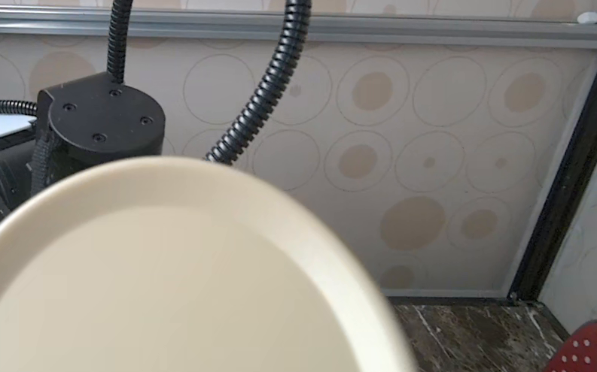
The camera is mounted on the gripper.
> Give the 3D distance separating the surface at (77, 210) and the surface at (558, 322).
1032 millimetres
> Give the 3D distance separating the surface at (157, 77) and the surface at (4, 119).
376 millimetres
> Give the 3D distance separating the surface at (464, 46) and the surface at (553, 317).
461 millimetres
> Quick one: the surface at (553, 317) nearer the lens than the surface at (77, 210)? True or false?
false
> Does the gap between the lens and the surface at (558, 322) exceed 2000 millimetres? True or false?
false
